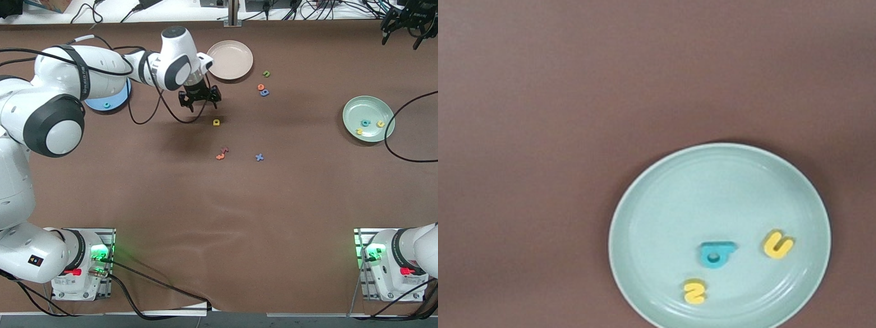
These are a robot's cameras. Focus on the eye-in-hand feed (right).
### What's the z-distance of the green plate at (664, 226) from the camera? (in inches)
17.7 in.

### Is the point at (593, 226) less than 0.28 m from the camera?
no

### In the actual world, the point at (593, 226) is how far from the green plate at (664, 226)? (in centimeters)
Just about 6.7 cm.

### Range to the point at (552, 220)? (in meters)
About 0.459 m from the camera.

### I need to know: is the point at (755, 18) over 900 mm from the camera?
no

